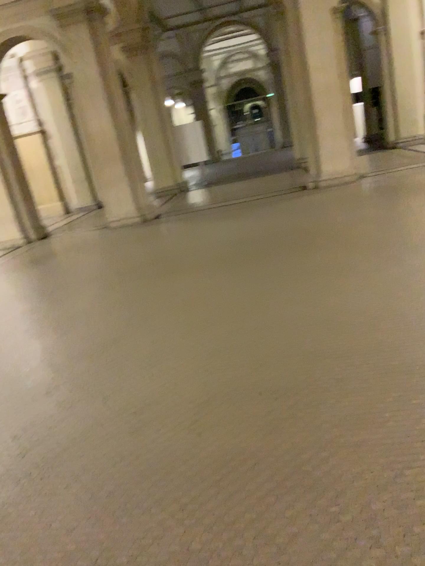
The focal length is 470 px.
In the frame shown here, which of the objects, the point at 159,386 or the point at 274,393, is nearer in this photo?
the point at 274,393

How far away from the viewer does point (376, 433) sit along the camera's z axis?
2084 mm

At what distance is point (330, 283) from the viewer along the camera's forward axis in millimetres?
4004

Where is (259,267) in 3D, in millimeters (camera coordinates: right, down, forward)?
(485, -95, 4809)

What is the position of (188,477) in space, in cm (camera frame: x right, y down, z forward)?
(-10, 89, 208)

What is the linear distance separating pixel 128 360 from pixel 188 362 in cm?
50

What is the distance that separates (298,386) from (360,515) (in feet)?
3.07

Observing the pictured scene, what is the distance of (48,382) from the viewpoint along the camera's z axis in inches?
131

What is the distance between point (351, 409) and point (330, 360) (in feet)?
1.72

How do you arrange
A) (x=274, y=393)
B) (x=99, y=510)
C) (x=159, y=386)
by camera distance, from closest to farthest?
(x=99, y=510) < (x=274, y=393) < (x=159, y=386)

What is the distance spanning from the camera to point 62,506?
2.08 meters

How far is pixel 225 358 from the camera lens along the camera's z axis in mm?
3125

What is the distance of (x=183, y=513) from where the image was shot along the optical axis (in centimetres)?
188

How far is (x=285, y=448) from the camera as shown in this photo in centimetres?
212

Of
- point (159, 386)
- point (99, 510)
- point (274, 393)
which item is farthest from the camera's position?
point (159, 386)

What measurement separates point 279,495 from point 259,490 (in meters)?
0.09

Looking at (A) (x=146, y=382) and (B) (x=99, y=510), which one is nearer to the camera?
(B) (x=99, y=510)

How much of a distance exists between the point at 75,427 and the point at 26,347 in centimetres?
166

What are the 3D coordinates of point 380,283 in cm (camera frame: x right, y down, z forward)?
(135, 5, 376)

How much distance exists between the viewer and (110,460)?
7.62 feet

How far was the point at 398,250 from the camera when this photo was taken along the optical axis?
14.5ft

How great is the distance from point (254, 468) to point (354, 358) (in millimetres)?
1029

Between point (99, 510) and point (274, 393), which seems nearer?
point (99, 510)
